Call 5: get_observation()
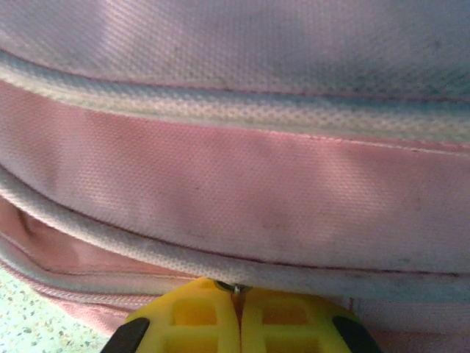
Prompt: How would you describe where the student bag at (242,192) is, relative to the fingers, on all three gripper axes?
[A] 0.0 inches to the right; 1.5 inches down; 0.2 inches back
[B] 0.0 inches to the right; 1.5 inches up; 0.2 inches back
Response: B

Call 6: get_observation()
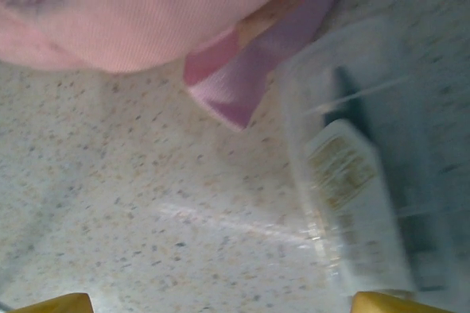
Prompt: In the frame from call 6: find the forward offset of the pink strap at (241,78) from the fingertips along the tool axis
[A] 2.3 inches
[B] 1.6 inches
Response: A

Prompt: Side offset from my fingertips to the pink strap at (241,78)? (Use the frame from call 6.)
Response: 0.3 inches to the right

